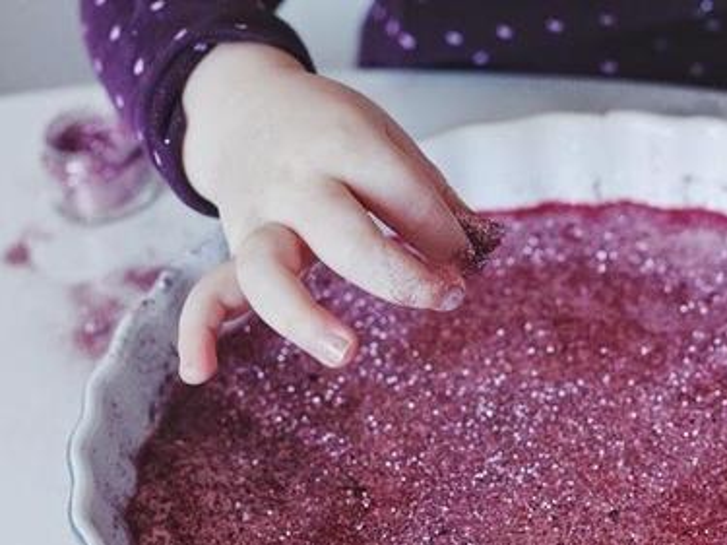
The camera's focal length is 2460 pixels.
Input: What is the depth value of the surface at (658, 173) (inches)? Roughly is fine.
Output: About 36 in from the camera.
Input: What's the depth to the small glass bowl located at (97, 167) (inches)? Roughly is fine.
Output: Close to 38 in.
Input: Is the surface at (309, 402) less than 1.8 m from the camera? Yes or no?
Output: Yes
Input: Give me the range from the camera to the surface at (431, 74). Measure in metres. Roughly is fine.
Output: Roughly 0.99 m from the viewpoint.
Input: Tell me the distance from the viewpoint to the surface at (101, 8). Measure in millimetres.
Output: 939 mm or so.
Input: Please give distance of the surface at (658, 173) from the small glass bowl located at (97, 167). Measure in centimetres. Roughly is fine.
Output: About 22 cm apart.
